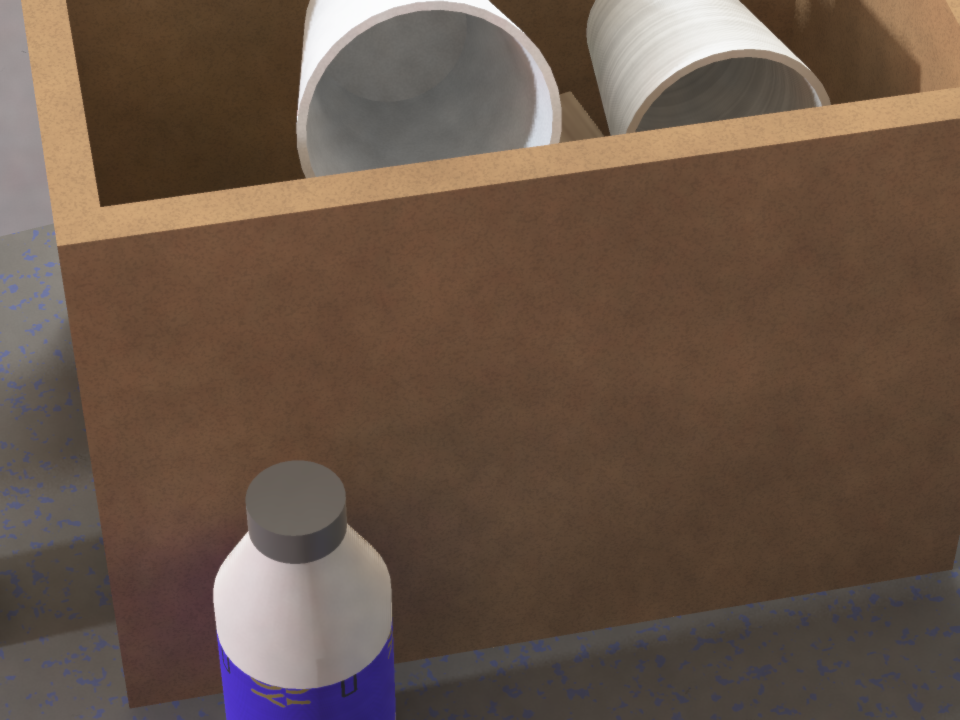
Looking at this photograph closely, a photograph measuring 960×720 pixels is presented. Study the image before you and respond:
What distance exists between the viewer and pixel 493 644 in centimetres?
91.4

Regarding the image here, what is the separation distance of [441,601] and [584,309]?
0.14 m

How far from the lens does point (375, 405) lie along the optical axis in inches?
32.03

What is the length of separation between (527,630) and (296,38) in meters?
0.23

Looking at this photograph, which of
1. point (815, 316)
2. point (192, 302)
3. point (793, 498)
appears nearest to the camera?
point (192, 302)

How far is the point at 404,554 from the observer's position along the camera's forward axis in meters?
0.87

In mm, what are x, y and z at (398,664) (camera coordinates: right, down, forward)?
(-29, 107, 910)

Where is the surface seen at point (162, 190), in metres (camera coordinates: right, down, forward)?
(-0.120, -0.064, 0.979)

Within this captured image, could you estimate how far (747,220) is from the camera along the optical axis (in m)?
0.79

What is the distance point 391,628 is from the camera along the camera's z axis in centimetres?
81.4

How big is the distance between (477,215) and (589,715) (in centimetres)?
21.4

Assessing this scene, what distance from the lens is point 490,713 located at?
89.5 centimetres

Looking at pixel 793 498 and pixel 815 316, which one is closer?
pixel 815 316

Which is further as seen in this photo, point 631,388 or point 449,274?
point 631,388

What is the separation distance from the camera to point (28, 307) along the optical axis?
1.03 m

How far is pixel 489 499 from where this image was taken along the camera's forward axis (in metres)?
0.86

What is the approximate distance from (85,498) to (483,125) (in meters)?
0.22
